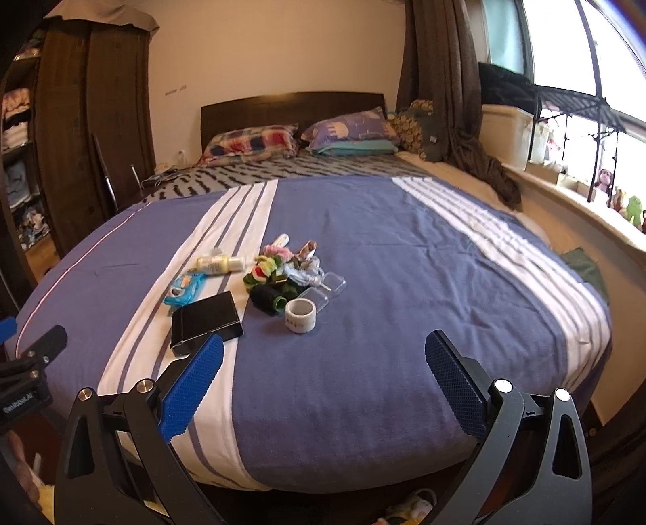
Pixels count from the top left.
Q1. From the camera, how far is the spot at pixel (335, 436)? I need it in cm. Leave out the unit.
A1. 19.0

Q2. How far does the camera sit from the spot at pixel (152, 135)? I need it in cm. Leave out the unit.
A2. 164.7

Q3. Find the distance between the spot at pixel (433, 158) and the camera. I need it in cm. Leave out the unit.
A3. 133.9

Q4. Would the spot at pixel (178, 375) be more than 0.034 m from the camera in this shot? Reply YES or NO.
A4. YES

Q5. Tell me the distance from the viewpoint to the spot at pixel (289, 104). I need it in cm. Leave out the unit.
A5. 162.8

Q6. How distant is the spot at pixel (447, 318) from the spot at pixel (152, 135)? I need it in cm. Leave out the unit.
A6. 252.1

